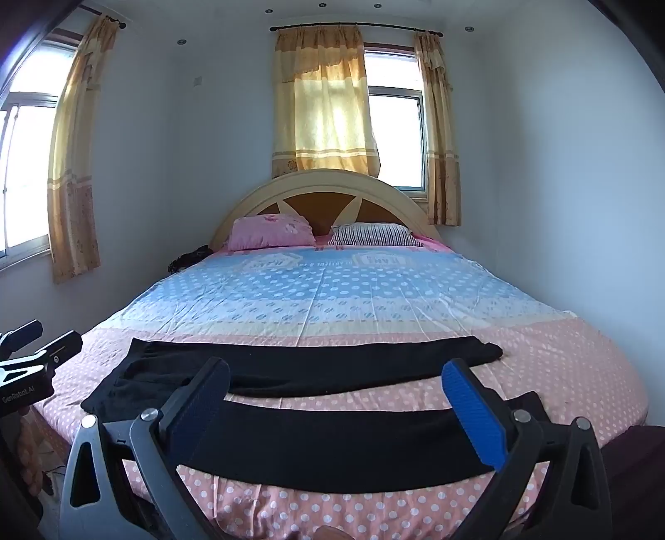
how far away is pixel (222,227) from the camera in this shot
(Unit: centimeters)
200.2 centimeters
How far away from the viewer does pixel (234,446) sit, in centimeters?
28.7 centimeters
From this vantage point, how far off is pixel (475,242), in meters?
2.051 meters
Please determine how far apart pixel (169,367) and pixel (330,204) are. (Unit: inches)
68.7 inches
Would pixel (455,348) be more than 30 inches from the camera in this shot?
No
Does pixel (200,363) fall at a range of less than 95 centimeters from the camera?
Yes
